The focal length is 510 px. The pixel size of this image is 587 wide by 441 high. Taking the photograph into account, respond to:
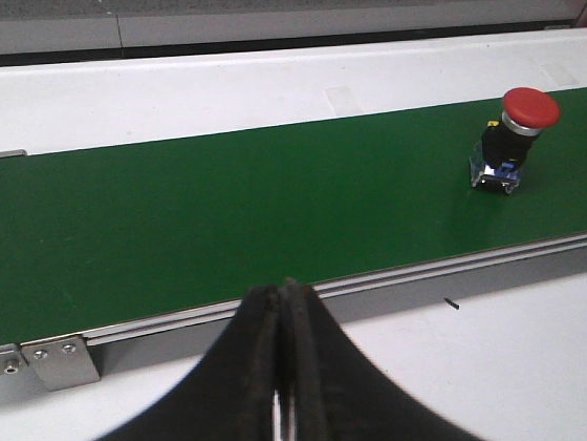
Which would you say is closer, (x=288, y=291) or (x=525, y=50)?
(x=288, y=291)

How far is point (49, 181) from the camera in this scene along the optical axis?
0.361 meters

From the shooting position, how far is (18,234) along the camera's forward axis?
0.332m

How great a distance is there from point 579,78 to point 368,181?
389 mm

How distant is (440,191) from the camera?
0.394 m

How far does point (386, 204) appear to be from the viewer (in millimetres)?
380

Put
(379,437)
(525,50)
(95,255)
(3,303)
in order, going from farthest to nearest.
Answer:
1. (525,50)
2. (95,255)
3. (3,303)
4. (379,437)

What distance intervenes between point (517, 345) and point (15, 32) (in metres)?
0.540

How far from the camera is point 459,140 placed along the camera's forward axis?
431mm

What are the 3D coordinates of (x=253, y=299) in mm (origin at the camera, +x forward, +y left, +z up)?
(106, 8, -16)

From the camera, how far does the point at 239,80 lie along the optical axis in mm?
554

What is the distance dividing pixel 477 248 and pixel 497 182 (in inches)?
2.24

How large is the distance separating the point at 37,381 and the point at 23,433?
3.2cm

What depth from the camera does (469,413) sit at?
1.202 ft

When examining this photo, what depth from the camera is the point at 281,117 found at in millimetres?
527

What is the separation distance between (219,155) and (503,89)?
0.371 metres

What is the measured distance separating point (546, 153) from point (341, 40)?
0.943 feet

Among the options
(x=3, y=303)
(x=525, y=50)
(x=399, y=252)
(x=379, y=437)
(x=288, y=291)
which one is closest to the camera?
(x=379, y=437)

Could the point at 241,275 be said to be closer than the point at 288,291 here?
No

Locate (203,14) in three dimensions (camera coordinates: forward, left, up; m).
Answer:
(0.536, 0.095, 0.218)

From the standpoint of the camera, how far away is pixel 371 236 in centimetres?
36.1

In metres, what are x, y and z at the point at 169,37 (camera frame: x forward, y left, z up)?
(0.554, 0.136, 0.200)

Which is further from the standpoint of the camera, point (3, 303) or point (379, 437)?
point (3, 303)
